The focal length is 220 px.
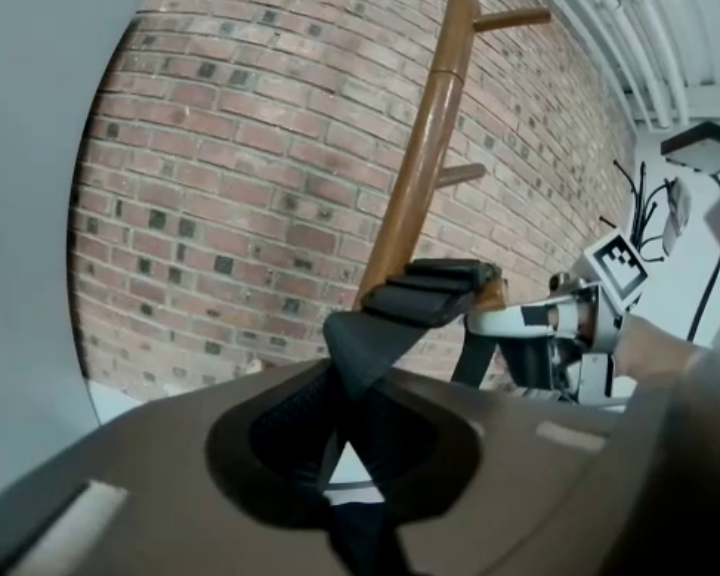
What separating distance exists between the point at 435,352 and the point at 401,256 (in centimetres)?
65.2

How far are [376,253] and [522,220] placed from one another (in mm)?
732

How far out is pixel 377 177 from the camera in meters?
0.467

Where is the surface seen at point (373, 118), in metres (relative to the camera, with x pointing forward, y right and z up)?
(0.411, 0.038, 0.375)

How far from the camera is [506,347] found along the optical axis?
0.210 metres

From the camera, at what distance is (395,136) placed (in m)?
0.440

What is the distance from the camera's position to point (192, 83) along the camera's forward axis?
26.8cm

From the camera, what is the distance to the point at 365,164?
448 millimetres

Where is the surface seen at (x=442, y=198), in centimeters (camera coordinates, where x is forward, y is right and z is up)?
(53.2, 21.8, 22.5)

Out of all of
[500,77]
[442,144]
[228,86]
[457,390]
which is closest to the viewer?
[457,390]

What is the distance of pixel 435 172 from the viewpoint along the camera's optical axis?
0.514 feet

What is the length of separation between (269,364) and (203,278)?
0.289 metres

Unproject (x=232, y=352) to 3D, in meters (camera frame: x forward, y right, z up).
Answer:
(0.531, -0.330, -0.180)

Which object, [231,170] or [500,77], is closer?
[231,170]

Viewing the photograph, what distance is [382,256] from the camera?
17.3 centimetres

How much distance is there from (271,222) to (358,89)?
0.361 metres

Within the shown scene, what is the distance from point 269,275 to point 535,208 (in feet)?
2.864

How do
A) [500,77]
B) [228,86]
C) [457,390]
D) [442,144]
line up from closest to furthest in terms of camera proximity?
[457,390] → [442,144] → [228,86] → [500,77]

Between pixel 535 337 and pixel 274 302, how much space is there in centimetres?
49.3

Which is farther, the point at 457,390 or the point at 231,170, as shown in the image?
the point at 231,170

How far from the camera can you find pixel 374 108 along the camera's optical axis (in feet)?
1.319

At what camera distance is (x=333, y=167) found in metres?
0.432

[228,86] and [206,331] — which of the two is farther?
[206,331]
